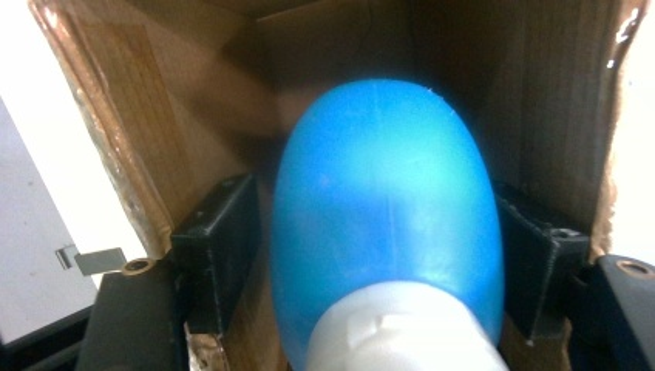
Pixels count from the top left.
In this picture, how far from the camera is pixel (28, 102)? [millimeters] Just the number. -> 249
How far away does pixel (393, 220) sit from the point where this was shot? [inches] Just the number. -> 2.4
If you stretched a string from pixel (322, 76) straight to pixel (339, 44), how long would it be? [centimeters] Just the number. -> 2.2
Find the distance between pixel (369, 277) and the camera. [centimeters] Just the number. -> 6.0
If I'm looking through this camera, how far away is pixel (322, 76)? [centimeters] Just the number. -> 21.6
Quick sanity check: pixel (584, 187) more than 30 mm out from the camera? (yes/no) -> yes
